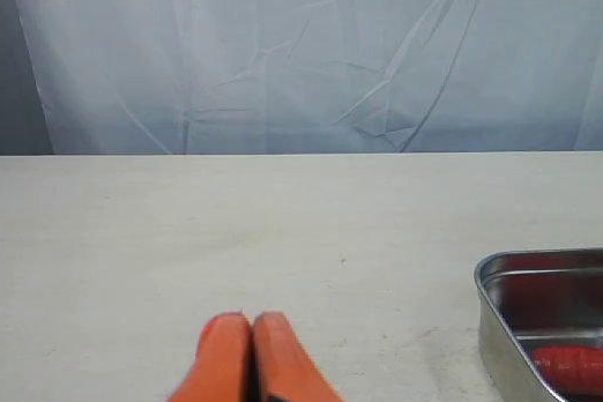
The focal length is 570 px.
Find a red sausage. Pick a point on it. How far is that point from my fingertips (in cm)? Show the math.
Where the fingertips would meet: at (252, 358), depth ≈ 12.0 cm
Red sausage: at (575, 370), depth ≈ 34.6 cm
Ahead = object depth - fingertip depth = 34.6 - 12.0 = 22.6 cm
Right of the fingertips ≈ 19.8 cm
Down from the fingertips ≈ 6.7 cm
Distance = √(ahead² + right² + down²) = √(22.6² + 19.8² + 6.7²) = 30.8 cm
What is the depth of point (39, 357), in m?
0.400
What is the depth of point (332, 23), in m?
0.688
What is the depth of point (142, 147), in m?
0.791
